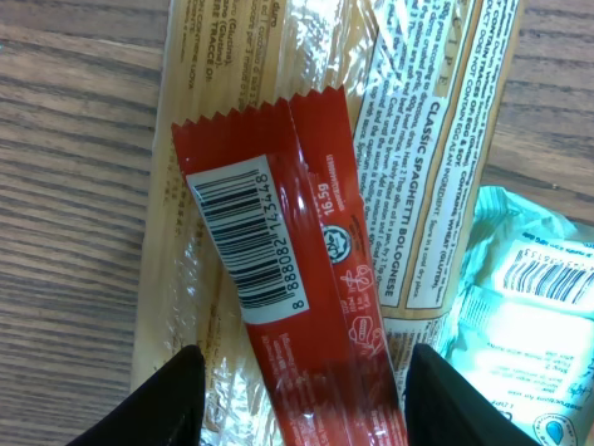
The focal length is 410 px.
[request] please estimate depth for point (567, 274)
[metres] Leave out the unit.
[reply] 0.111
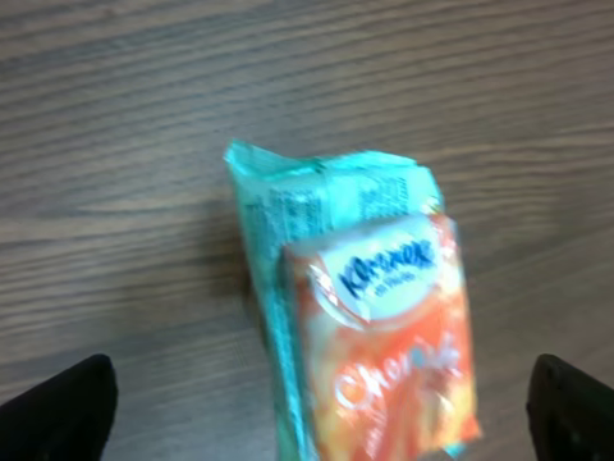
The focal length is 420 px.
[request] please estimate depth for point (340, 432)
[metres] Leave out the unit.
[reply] 0.122
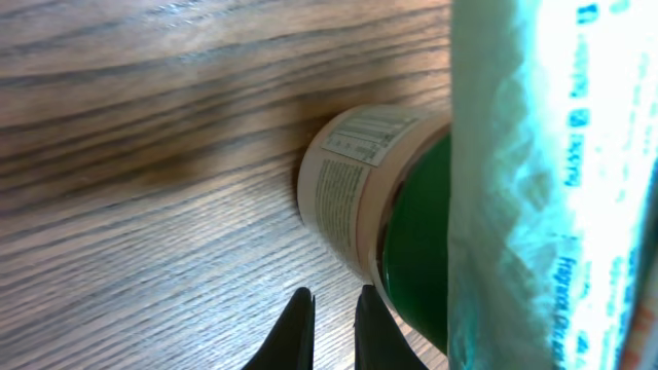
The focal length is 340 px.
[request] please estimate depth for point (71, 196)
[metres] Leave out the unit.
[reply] 0.103
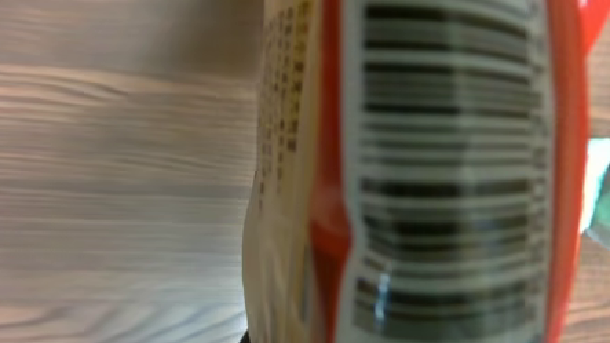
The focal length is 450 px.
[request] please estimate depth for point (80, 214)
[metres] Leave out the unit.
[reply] 0.304
